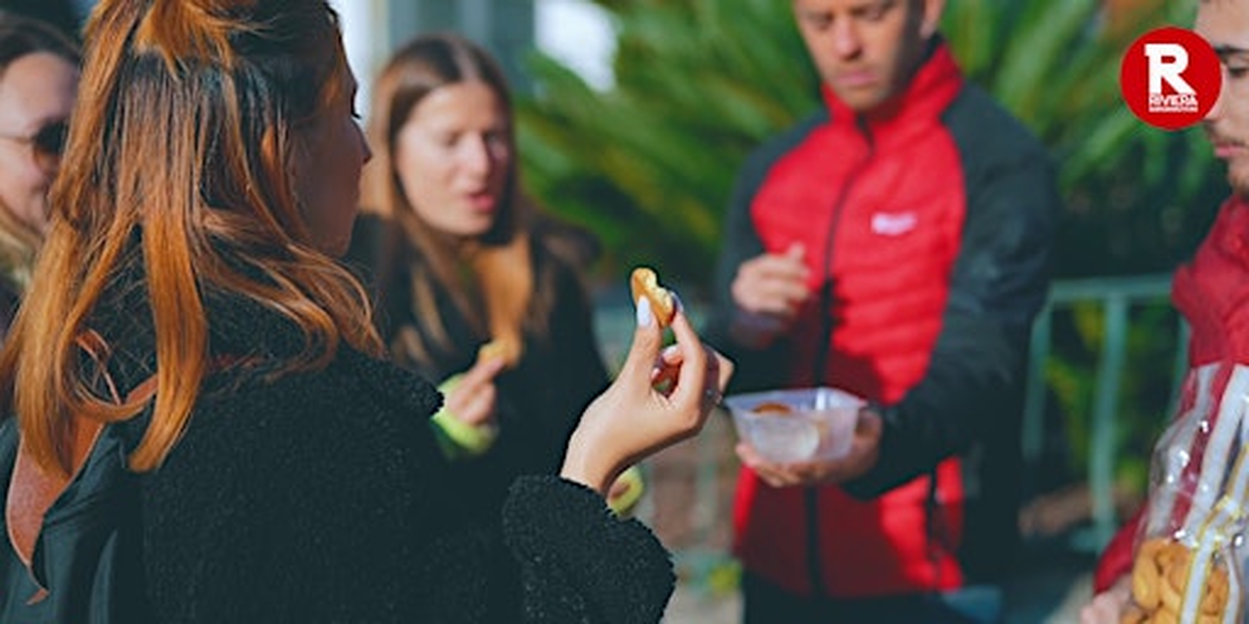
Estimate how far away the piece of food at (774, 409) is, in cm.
282.6
